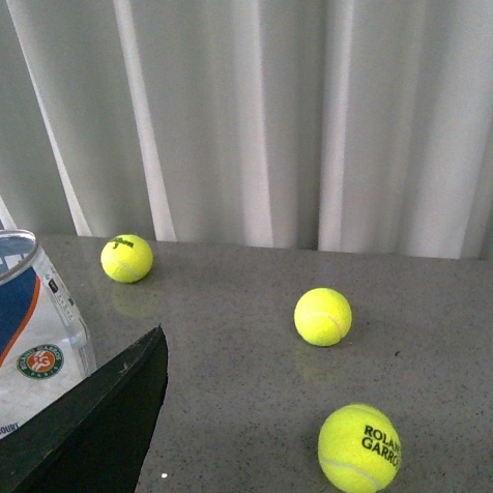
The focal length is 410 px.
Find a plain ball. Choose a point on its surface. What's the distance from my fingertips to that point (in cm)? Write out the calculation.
Where the fingertips would meet: pixel (331, 342), depth ≈ 10.0 cm
Plain ball: pixel (322, 316), depth ≈ 46.6 cm
Forward = object depth − fingertip depth = 46.6 − 10.0 = 36.6 cm
Right of the fingertips ≈ 1.9 cm
Down from the fingertips ≈ 5.3 cm
Total distance = √(forward² + right² + down²) = √(36.6² + 1.9² + 5.3²) = 37.0 cm
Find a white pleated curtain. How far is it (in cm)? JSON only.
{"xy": [381, 120], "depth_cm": 58.7}
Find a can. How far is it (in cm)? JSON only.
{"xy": [12, 338], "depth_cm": 23.6}
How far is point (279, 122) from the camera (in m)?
0.590
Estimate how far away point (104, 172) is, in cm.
67.8
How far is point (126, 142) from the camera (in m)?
0.657
